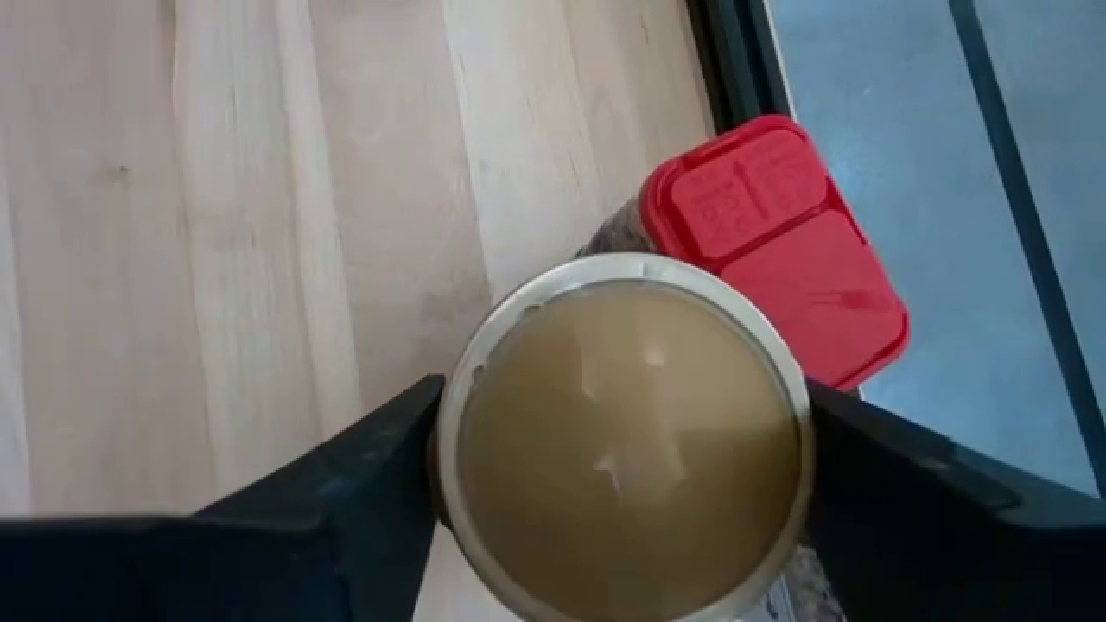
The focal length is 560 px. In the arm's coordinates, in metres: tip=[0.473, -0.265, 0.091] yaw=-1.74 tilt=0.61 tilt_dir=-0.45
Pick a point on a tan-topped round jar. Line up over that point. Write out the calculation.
Tan-topped round jar: at (626, 431)
Where the gripper would land: (609, 407)
Offset right in the picture ≈ -0.006 m (measured in the arm's xy plane; from this camera angle, the point appears right of the landing spot)
Offset up in the picture ≈ -0.004 m
Picture right, in the arm's axes = (cos(yaw), sin(yaw)) = (cos(-1.74), sin(-1.74)) = (-0.168, -0.986)
Picture up, in the arm's axes = (-sin(yaw), cos(yaw)) = (0.986, -0.168)
Move = offset right × picture right + offset up × picture up = -0.006 × (-0.168, -0.986) + (-0.004) × (0.986, -0.168) = (-0.003, 0.007) m
Goal = tip + move = (0.473, -0.265) + (-0.003, 0.007) = (0.470, -0.258) m
Distance to move = √((-0.003)² + 0.007²) = 0.008 m
Already lined up (within 0.02 m)? 0.008 < 0.02, so yes
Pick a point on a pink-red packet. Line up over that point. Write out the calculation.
Pink-red packet: at (780, 242)
Where the gripper would land: (609, 407)
Offset right in the picture ≈ 0.040 m
Offset up in the picture ≈ 0.037 m
Picture right, in the arm's axes = (cos(yaw), sin(yaw)) = (cos(-1.74), sin(-1.74)) = (-0.168, -0.986)
Picture up, in the arm's axes = (-sin(yaw), cos(yaw)) = (0.986, -0.168)
Move = offset right × picture right + offset up × picture up = 0.040 × (-0.168, -0.986) + 0.037 × (0.986, -0.168) = (0.030, -0.046) m
Goal = tip + move = (0.473, -0.265) + (0.030, -0.046) = (0.503, -0.311) m
Distance to move = √(0.030² + (-0.046)²) = 0.055 m
Already lined up (within 0.02 m)? 0.055 ≥ 0.02, so no
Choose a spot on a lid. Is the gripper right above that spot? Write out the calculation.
Lid: at (453, 453)
Where the gripper would land: (609, 407)
Offset right in the picture ≈ -0.030 m
Offset up in the picture ≈ -0.007 m
Picture right, in the arm's axes = (cos(yaw), sin(yaw)) = (cos(-1.74), sin(-1.74)) = (-0.168, -0.986)
Picture up, in the arm's axes = (-sin(yaw), cos(yaw)) = (0.986, -0.168)
Move = offset right × picture right + offset up × picture up = -0.030 × (-0.168, -0.986) + (-0.007) × (0.986, -0.168) = (-0.002, 0.031) m
Goal = tip + move = (0.473, -0.265) + (-0.002, 0.031) = (0.471, -0.234) m
Distance to move = √((-0.002)² + 0.031²) = 0.031 m
Lined up (within 0.02 m)? 0.031 ≥ 0.02, so no
